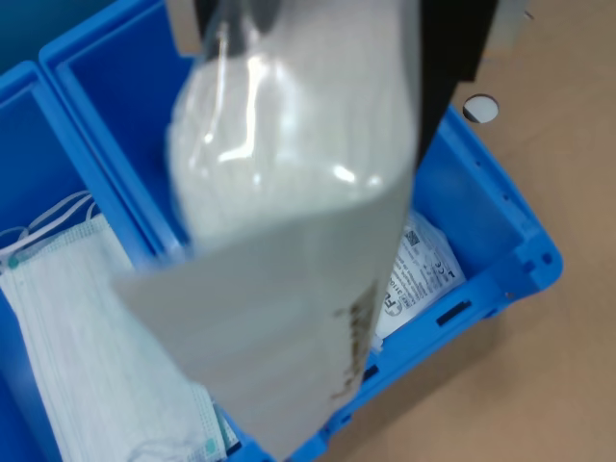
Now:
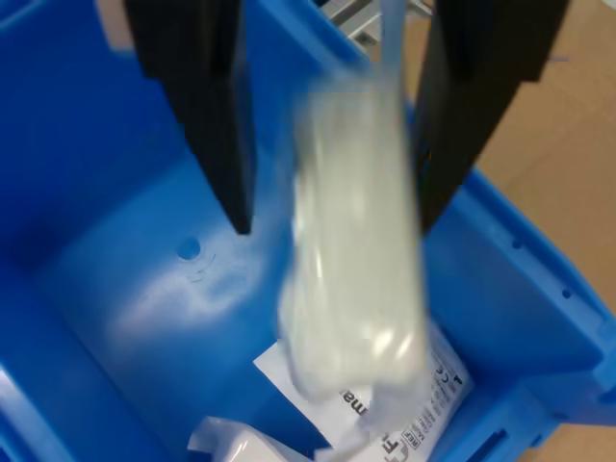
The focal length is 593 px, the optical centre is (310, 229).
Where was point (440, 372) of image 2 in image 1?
[438, 266]
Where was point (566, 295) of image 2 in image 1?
[505, 198]
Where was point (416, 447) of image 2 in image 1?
[408, 307]
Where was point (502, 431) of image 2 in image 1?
[469, 302]
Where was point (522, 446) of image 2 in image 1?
[480, 314]
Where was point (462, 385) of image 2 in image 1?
[454, 278]
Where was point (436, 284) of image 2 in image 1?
[439, 200]
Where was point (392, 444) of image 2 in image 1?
[391, 302]
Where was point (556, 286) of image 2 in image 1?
[500, 192]
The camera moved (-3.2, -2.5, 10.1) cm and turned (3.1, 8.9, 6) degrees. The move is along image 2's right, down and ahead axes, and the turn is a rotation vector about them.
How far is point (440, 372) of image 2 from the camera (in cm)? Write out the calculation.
Same point in image 1: (438, 266)
Lens distortion: small
With the camera's turn undone = (438, 266) rotated by (-3.1, -8.9, -6) degrees = (349, 289)
Parallax in x = 349 - 440 = -91 px
Pixels from centre = 349 - 310 = 39 px
Depth = (focal length × move right - pixels from centre × move ahead) / parallax = (593 × (-3.2) - 39 × 10.1) / (-91) = (-1897.6 - 393.9) / (-91) = -2291.5 / (-91) = 25.2 cm
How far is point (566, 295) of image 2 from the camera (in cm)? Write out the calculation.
Same point in image 1: (505, 198)
Lens distortion: small
With the camera's turn undone = (505, 198) rotated by (-3.1, -8.9, -6) degrees = (405, 216)
Parallax in x = 405 - 566 = -161 px
Pixels from centre = 405 - 310 = 95 px
Depth = (focal length × move right - pixels from centre × move ahead) / parallax = (593 × (-3.2) - 95 × 10.1) / (-161) = (-1897.6 - 959.5) / (-161) = -2857.1 / (-161) = 17.7 cm
